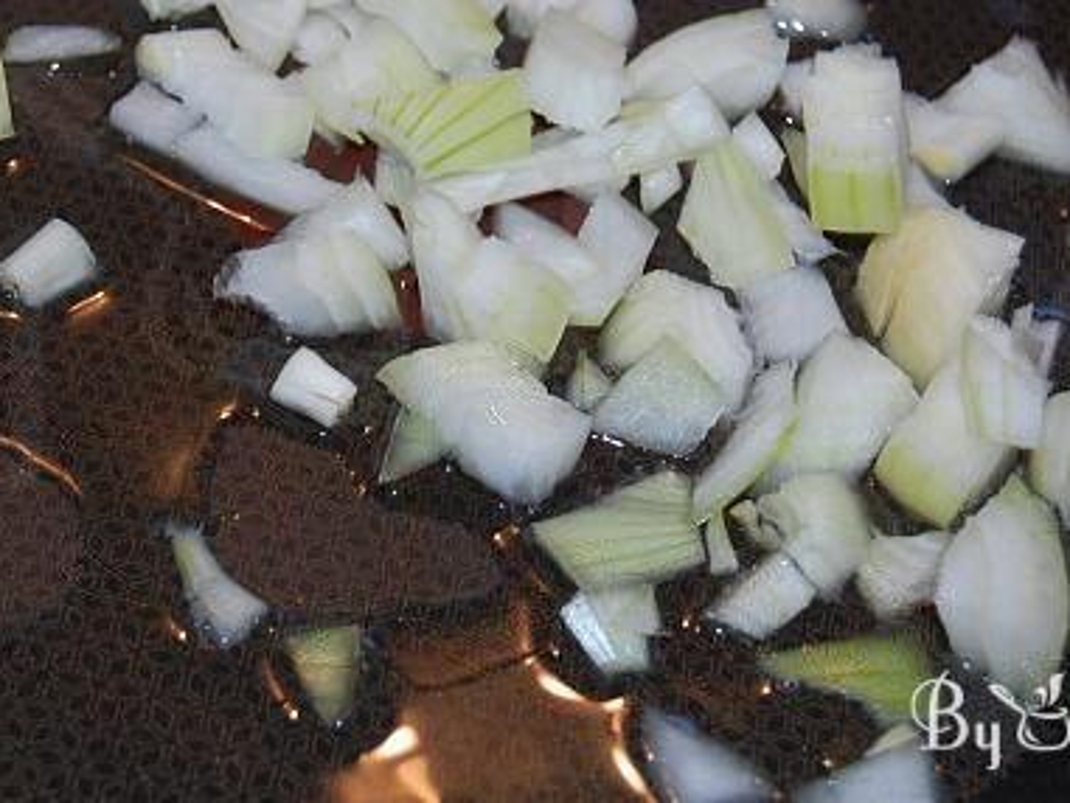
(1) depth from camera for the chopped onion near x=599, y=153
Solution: 40.3 cm
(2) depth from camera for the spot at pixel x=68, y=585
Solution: 36.9 cm
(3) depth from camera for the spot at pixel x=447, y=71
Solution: 40.9 cm
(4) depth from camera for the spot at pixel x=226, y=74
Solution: 40.7 cm
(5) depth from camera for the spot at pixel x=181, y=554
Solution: 37.1 cm
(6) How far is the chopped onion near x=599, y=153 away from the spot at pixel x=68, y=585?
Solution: 9.3 cm
